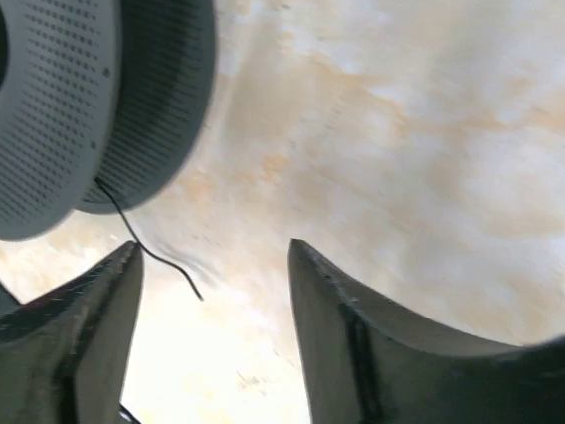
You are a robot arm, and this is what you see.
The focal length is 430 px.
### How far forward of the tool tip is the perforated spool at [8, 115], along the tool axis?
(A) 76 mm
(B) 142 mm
(A) 76 mm

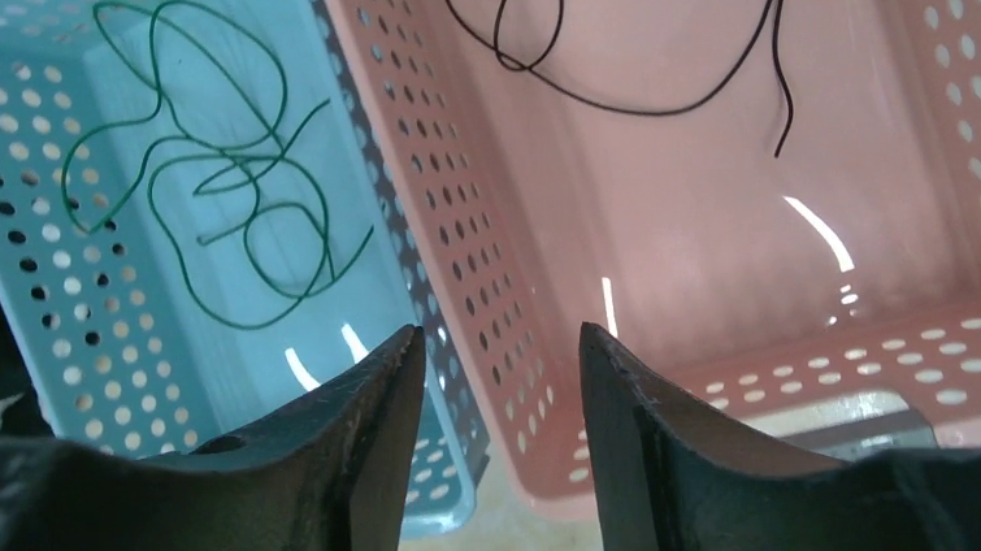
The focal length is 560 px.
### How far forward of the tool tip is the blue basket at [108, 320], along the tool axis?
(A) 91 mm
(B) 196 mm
(A) 91 mm

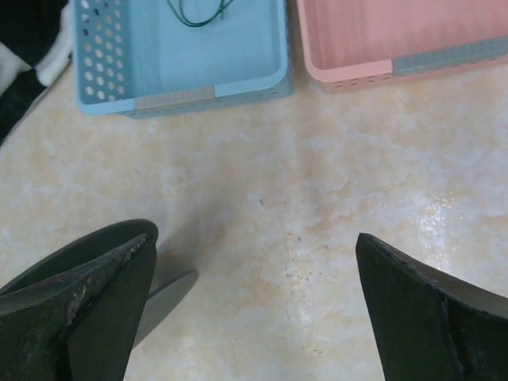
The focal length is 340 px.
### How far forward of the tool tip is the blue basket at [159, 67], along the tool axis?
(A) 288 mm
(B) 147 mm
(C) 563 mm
(A) 288 mm

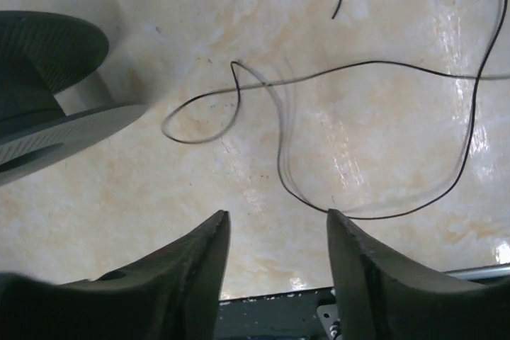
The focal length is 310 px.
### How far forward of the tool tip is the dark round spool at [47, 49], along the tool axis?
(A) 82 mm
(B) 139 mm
(B) 139 mm

